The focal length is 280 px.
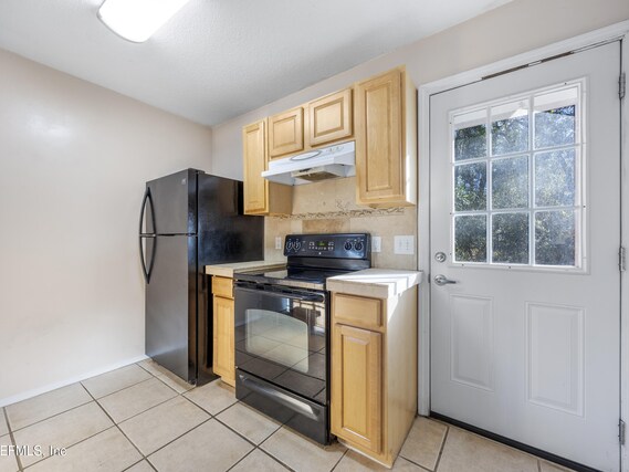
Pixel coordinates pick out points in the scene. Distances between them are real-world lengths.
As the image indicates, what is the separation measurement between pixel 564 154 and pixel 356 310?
132 cm

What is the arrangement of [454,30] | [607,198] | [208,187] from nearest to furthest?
[607,198] → [454,30] → [208,187]

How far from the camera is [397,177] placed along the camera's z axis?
1.68m

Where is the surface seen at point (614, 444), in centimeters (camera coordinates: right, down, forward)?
(140, 98, 139)

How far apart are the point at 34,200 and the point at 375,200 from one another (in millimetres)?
2484

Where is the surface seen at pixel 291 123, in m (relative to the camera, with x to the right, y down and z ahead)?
(-0.19, -0.86, 2.11)

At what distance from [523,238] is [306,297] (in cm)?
123

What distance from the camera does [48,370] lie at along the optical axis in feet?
6.57

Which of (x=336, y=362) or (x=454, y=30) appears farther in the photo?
(x=454, y=30)

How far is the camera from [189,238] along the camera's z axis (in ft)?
6.80

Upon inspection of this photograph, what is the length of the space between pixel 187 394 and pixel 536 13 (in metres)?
3.22

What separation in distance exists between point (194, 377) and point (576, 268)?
8.23 ft

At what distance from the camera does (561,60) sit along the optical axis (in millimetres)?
1487

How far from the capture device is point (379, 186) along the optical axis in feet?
5.71

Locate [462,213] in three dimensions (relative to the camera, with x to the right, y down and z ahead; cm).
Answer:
(90, -14, 176)

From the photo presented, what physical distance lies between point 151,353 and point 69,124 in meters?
2.07

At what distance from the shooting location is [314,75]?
229 centimetres

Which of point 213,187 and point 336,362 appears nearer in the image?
point 336,362

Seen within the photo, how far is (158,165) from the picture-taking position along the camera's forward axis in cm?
271

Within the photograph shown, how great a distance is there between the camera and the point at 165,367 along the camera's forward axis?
2.33m

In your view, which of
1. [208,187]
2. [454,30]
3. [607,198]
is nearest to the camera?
[607,198]

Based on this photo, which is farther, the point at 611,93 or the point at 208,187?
the point at 208,187

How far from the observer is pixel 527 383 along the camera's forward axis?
1.56 metres
